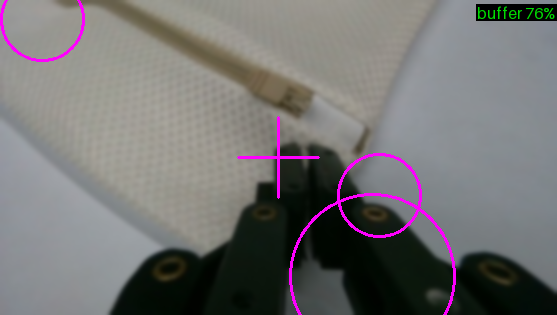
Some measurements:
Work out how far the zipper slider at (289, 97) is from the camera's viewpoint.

13.1 centimetres

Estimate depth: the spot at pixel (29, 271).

12.9 centimetres

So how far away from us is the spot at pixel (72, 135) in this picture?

13.4 centimetres

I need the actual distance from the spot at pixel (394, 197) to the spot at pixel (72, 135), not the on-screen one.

15.7 centimetres

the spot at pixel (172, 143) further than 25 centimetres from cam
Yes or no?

no

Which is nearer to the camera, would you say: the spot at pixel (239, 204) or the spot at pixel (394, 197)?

the spot at pixel (239, 204)

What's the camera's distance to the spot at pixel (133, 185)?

12.2 centimetres

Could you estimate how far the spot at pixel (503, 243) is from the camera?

12.7 centimetres

